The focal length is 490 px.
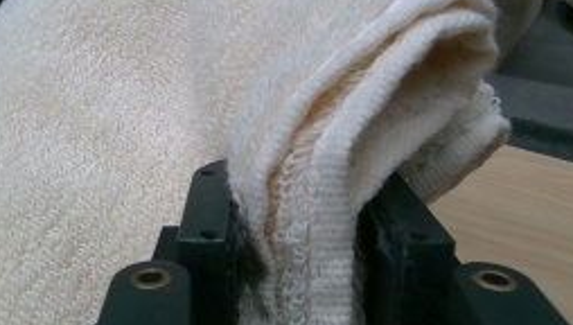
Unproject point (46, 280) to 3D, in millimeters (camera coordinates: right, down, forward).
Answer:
(-51, 25, 99)

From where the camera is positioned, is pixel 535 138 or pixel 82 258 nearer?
pixel 82 258

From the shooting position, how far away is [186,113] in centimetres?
10.7

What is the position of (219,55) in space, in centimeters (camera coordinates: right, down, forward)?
(-1.4, -2.2, 9.8)

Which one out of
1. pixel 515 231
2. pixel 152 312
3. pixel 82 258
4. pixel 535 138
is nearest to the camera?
pixel 152 312

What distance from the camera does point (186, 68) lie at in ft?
0.356

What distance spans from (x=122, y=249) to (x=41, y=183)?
2.9cm

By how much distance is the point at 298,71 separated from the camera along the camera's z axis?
0.267ft

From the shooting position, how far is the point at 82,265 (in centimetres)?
10.0

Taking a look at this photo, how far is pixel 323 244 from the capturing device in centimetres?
7.4

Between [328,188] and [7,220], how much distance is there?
0.078 metres

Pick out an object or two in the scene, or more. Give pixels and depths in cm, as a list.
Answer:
- folded layers (296, 238): 7.6 cm

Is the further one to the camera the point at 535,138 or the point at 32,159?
the point at 535,138

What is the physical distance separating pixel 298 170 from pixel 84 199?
0.058 m

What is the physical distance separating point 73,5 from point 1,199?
0.055 metres

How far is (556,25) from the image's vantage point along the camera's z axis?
1740 millimetres

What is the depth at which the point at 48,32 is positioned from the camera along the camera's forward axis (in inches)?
5.14

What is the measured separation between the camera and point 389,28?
7.5 centimetres
